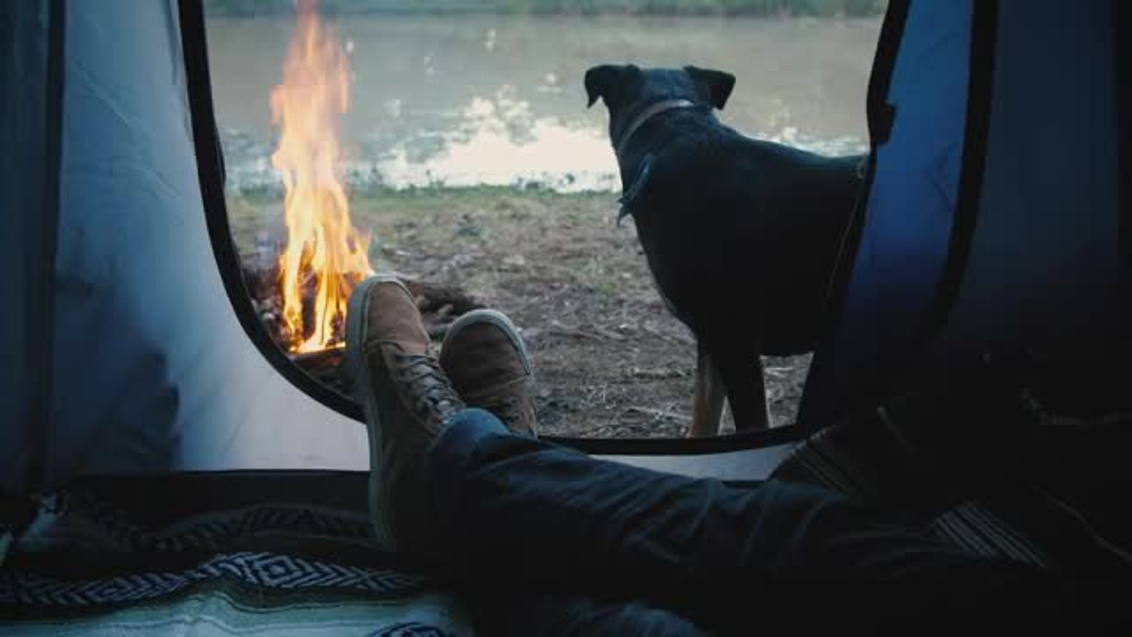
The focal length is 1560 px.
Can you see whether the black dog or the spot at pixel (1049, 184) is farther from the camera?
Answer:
The black dog
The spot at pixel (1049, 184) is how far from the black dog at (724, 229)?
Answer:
0.67 m
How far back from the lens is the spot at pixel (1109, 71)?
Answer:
2.41 m
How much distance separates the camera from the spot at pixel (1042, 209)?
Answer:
2.49 m
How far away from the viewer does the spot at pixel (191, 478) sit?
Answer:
2.57 m
